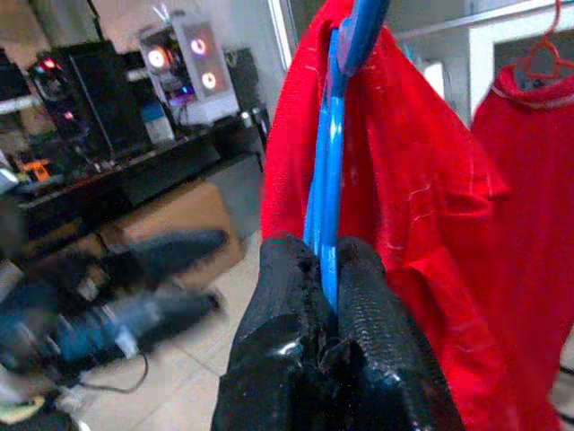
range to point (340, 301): 2.8 in.
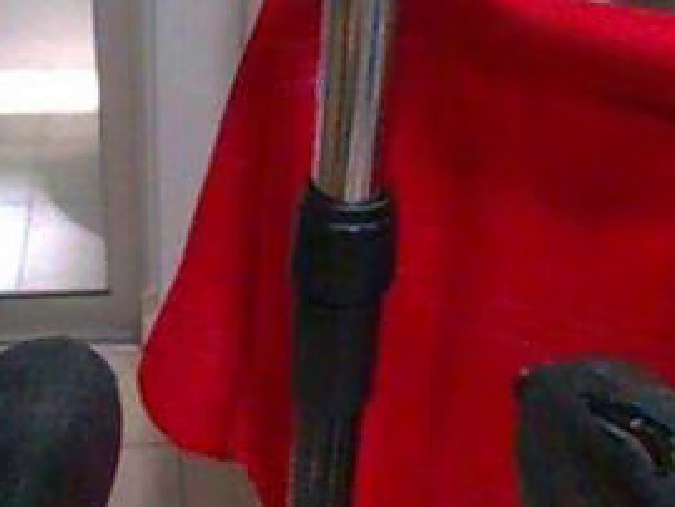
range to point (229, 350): 17.3 in.
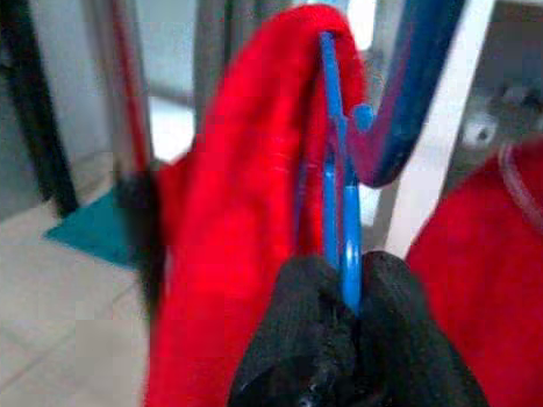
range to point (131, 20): 9.7 in.
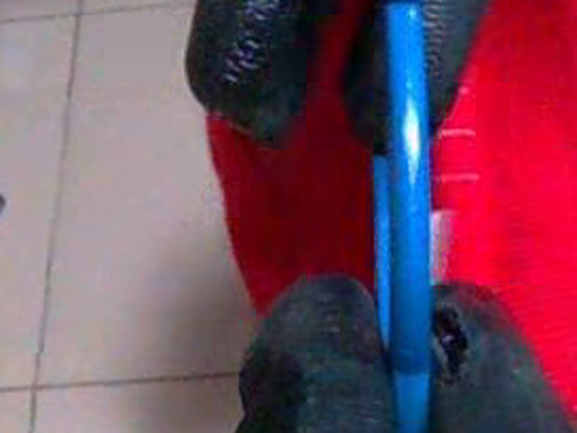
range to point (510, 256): 5.1 in.
